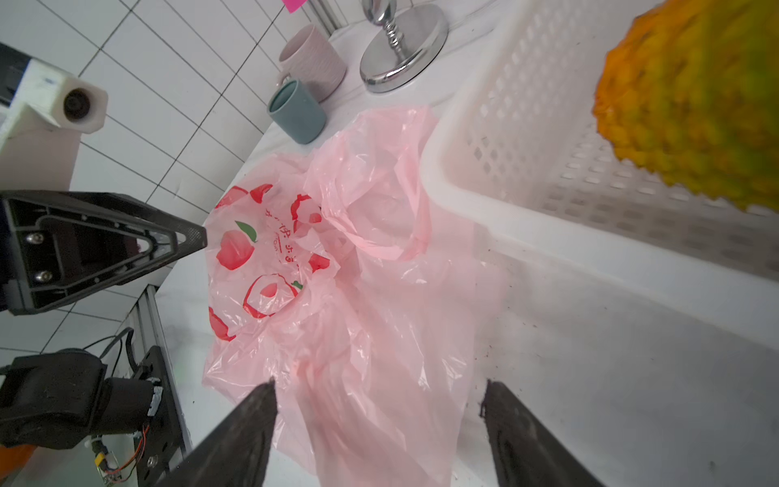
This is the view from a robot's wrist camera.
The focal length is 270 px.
Pulled directly away from the camera, would the pineapple lead the way ahead of the grey-blue cup? No.
If depth is the z coordinate along the optical axis, pointing away from the lens, is the depth of the grey-blue cup lower than that of the pineapple? No.
Does nudging the grey-blue cup on its right side, as the camera sees it, move it closer or farther, relative to the pineapple? Farther.
If a printed copy of the photo were rotated by 180 degrees twice, where would the pineapple be, left or right? Right.
To bring the grey-blue cup and the gripper together by moving only the grey-blue cup, which way should it go in the camera view: left or right? Right.
